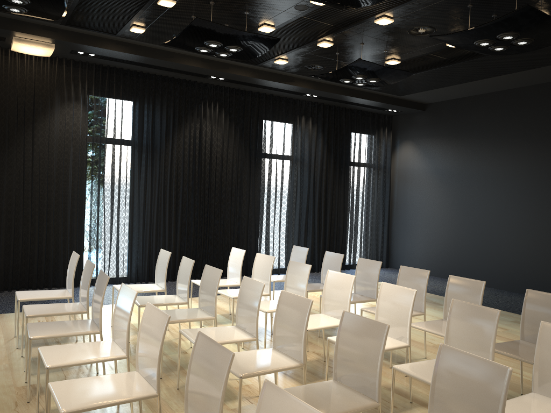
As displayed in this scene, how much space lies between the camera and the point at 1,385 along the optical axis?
367 cm

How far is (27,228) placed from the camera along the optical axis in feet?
22.7

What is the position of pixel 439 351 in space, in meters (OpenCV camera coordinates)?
(0.78, 0.69, 2.27)

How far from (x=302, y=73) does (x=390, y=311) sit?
17.8ft

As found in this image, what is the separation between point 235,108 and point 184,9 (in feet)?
10.6

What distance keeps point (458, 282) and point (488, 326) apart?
4.36 ft

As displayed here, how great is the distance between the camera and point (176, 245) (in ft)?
26.7

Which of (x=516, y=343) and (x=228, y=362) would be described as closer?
(x=228, y=362)

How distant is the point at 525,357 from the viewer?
3.38 m

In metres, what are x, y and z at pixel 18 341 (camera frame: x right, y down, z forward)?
(-2.44, 1.28, 4.52)

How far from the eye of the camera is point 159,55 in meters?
7.12

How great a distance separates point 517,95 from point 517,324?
4383 mm

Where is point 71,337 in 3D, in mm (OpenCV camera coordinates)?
(-2102, 1352, 4925)

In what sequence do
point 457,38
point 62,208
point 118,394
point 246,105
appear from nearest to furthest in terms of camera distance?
point 118,394 → point 457,38 → point 62,208 → point 246,105

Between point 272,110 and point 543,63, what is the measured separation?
4.50 meters

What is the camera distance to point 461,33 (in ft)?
16.0

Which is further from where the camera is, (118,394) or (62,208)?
(62,208)

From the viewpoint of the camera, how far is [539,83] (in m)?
8.23

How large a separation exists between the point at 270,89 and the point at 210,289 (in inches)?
213

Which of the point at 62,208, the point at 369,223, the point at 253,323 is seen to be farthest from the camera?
the point at 369,223

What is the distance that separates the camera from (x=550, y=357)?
2.71m

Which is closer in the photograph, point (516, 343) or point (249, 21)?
point (516, 343)

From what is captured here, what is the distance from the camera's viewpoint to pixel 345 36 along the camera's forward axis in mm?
6242
